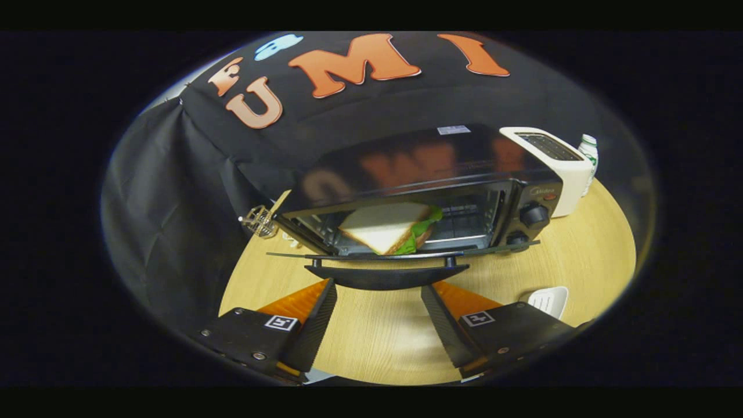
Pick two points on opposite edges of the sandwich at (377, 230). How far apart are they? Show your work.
Actual span ≈ 15.7 cm
Opposite edges: (343, 233), (433, 226)
Span in pixels = sqrt((433 - 343)^2 + (233 - 226)^2) = 90 px
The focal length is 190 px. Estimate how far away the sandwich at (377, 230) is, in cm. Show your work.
Distance = focal length * actual span / span in pixels = 190 * 15.7 / 90 = 33.1 cm
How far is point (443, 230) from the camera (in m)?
0.30
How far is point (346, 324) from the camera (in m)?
0.28
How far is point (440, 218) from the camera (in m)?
0.30
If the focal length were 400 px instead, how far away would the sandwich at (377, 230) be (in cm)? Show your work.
Distance = focal length * actual span / span in pixels = 400 * 15.7 / 90 = 69.8 cm
